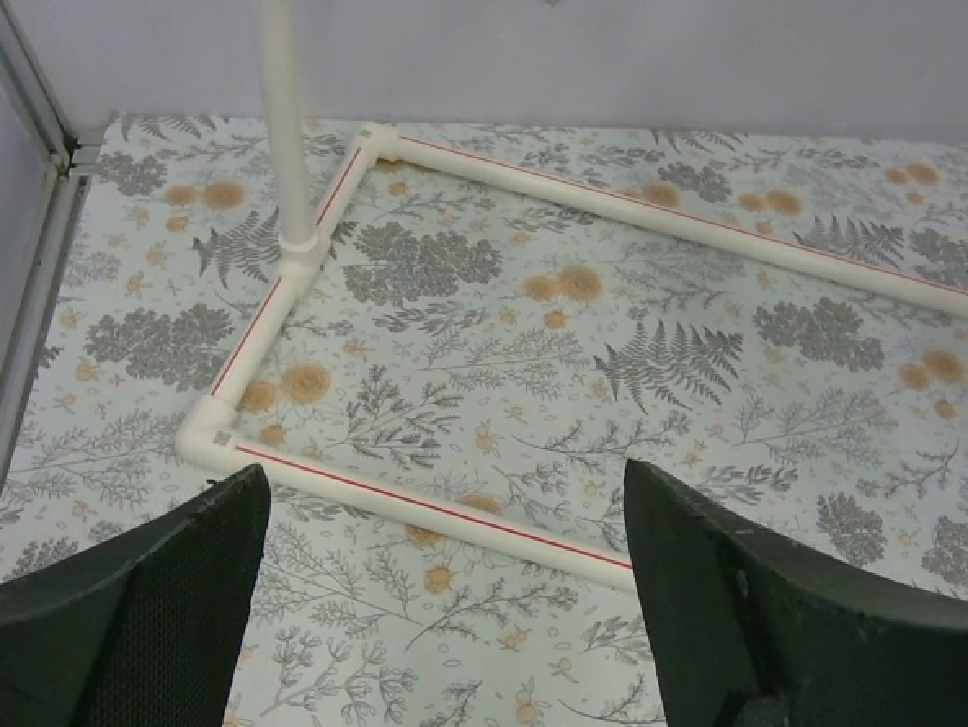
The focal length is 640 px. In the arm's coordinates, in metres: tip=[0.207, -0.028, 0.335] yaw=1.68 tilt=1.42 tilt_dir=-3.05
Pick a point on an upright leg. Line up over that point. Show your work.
Upright leg: pixel (279, 115)
Spot straight below the gripper: (410, 678)
Offset right in the image ≈ -0.109 m
Offset up in the image ≈ 0.339 m
Image right, in the arm's axes = (cos(yaw), sin(yaw)) = (cos(1.68), sin(1.68)) = (-0.109, 0.994)
Image up, in the arm's axes = (-sin(yaw), cos(yaw)) = (-0.994, -0.109)
Move = offset right × image right + offset up × image up = -0.109 × (-0.109, 0.994) + 0.339 × (-0.994, -0.109) = (-0.325, -0.145) m
New position = tip + move = (0.207, -0.028) + (-0.325, -0.145) = (-0.118, -0.173) m
Length of the move = √((-0.325)² + (-0.145)²) = 0.356 m
Lined up already (within 0.02 m)? 0.356 ≥ 0.02, so no
